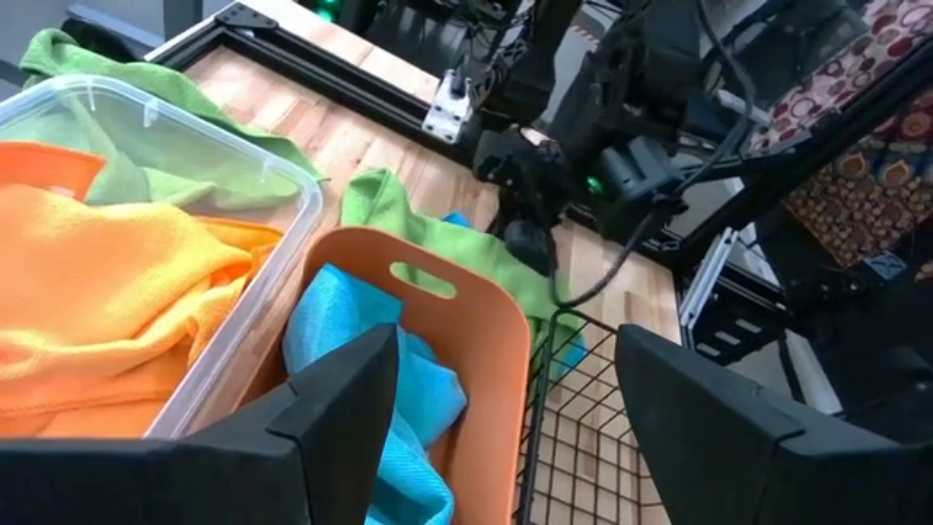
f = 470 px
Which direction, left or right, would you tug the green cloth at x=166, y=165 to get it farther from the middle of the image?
Left.
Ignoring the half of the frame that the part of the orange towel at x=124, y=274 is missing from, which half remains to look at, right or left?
Left.
